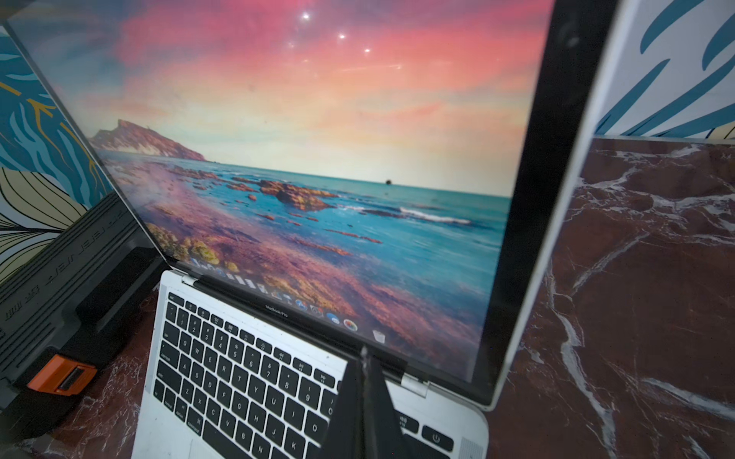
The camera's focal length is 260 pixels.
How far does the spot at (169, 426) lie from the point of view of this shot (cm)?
Its depth is about 24.7 cm.
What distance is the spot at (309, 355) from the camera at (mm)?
Maybe 184 mm.
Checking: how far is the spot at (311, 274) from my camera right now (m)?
Close to 0.148 m.
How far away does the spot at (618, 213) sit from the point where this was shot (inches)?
Roughly 12.5 in.
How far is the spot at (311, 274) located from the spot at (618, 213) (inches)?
Somewhere around 15.3 in.
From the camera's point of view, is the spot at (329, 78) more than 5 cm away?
yes
